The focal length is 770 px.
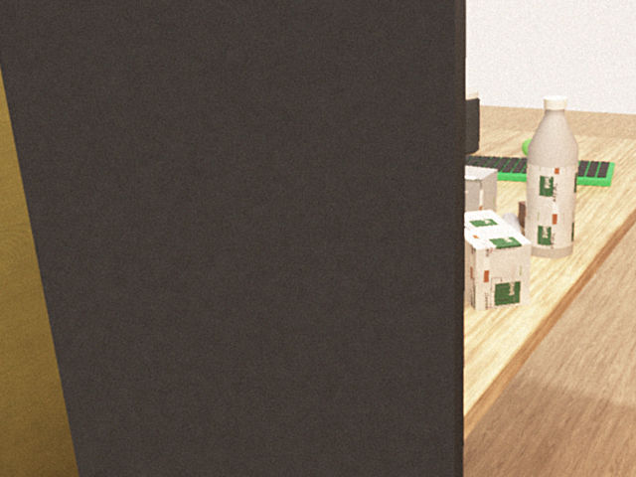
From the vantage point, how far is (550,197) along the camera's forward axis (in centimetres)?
102.2

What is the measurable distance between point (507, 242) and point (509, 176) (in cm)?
55.4

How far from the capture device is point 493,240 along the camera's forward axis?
90.1 cm

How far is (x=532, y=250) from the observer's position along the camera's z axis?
1063mm

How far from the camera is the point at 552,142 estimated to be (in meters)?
1.003

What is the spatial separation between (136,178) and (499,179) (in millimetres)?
824

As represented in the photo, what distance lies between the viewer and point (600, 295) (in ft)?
8.273

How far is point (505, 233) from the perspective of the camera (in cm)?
92.5

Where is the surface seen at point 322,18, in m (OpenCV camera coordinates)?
(0.004, -0.173, 0.609)

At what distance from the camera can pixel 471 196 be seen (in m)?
1.200

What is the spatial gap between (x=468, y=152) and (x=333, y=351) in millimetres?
1002

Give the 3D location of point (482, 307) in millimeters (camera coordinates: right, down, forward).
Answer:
(195, 82, 907)

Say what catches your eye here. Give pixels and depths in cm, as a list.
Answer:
- bottle (552, 184): 101.5 cm
- box (495, 262): 89.0 cm

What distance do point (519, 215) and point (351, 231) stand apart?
0.596 metres

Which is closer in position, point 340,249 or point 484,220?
point 340,249

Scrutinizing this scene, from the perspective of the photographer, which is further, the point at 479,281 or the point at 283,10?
the point at 479,281

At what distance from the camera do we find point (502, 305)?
2.986 ft

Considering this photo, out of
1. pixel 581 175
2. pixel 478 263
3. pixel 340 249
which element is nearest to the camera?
pixel 340 249
